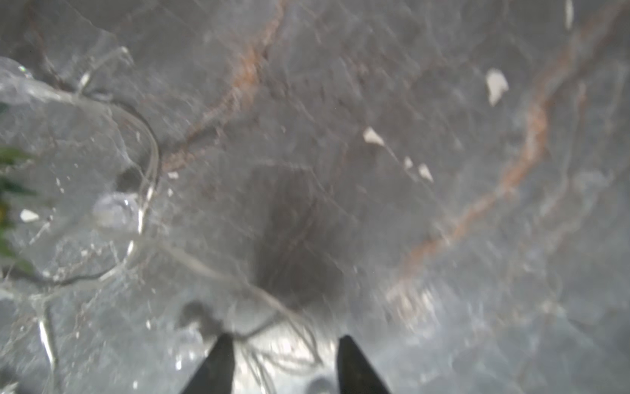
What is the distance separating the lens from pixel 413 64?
0.335 ft

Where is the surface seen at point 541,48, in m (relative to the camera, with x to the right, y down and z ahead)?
(0.082, -0.050, 0.103)

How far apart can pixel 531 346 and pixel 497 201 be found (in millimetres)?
57

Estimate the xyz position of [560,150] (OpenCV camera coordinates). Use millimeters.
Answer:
(91, -16, 106)

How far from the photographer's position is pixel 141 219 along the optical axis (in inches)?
4.15

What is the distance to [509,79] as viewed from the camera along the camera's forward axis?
103 mm

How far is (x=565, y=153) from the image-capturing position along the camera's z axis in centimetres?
10.6

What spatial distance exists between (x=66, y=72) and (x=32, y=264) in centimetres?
8.5

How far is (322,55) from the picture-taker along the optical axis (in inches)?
3.98

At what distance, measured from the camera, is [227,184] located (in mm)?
105

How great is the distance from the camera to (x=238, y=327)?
4.34 inches

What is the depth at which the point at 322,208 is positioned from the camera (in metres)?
0.106

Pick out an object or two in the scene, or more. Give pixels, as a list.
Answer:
- string light (114, 209)

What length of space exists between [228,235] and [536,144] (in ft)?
0.411
